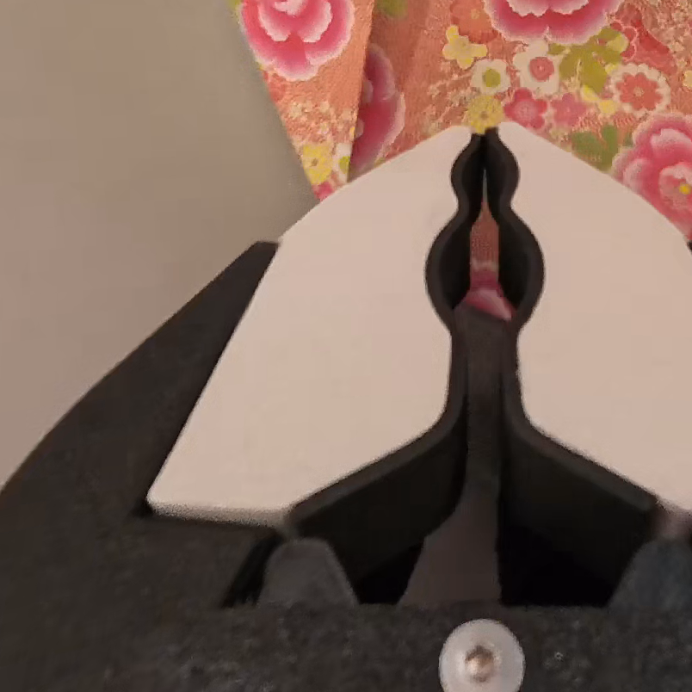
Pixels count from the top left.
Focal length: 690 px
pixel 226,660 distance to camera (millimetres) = 59
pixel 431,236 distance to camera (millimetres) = 95
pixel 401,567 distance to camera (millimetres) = 153
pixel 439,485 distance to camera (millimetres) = 76
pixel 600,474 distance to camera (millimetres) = 67
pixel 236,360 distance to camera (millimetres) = 84
